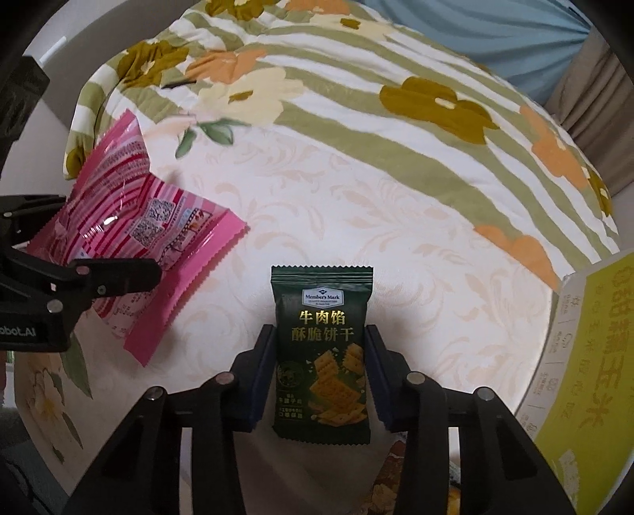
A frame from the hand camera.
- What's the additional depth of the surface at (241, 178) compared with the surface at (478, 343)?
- 3.3 centimetres
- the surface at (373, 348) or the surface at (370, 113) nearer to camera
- the surface at (373, 348)
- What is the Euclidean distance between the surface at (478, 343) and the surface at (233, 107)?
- 55.2 centimetres
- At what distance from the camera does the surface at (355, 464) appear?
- 10.1 centimetres
